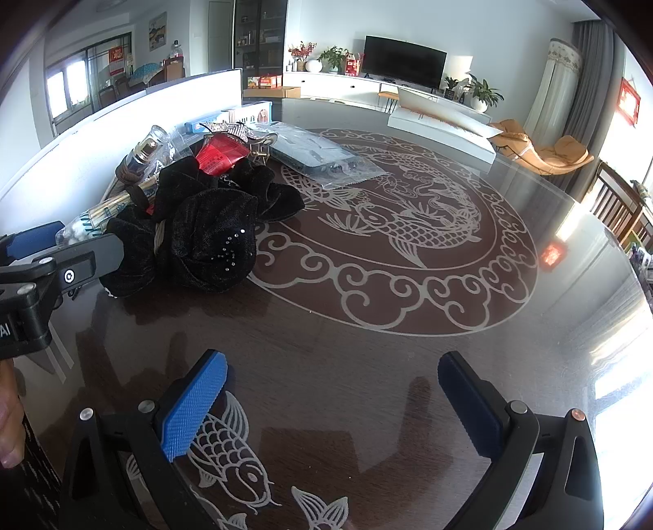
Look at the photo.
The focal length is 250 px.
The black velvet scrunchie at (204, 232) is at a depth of 4.5 inches.
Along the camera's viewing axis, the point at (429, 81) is 76.9 inches out.
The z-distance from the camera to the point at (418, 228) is 7.8 inches.
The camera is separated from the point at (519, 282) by 6.7 inches.
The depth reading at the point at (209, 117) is 9.9 inches.
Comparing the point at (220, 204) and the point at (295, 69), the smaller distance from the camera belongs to the point at (220, 204).
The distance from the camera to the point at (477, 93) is 69.2 inches.
